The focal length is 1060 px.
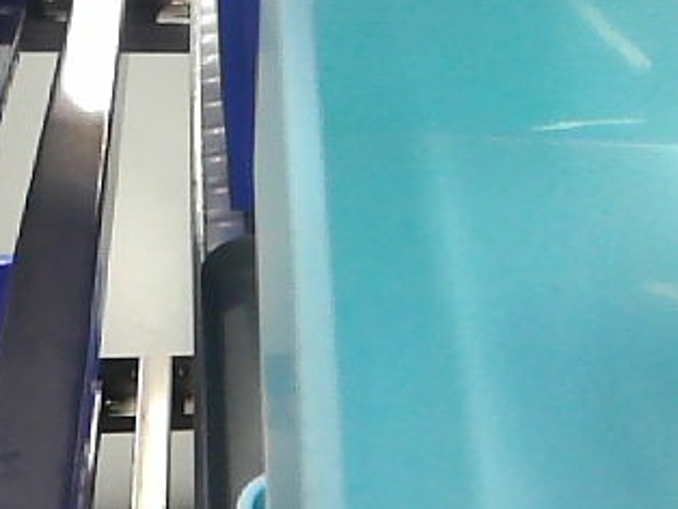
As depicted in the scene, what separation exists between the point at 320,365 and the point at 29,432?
12.16 inches

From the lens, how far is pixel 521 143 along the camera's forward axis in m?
0.24

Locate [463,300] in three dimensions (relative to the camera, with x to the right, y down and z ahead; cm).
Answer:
(2.6, 1.0, 22.6)

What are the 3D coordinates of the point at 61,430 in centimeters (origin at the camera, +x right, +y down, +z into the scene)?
(-10.9, 6.9, 41.4)

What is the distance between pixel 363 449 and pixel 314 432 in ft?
0.31

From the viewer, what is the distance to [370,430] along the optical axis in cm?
21.8

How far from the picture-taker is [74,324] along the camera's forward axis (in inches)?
18.56

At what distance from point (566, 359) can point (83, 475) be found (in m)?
0.24

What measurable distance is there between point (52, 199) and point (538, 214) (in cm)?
37.0

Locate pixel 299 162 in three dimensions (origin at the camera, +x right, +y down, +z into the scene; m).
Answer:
(-0.005, -0.013, 0.146)

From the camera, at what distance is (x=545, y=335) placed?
22.3 centimetres

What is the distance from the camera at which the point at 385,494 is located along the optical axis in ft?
0.70

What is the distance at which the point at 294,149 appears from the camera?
5.83 inches

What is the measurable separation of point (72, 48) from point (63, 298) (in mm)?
272

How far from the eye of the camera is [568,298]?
227 millimetres

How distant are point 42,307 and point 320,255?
366 mm

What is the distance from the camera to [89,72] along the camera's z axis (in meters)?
0.68

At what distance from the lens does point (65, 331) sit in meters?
0.47
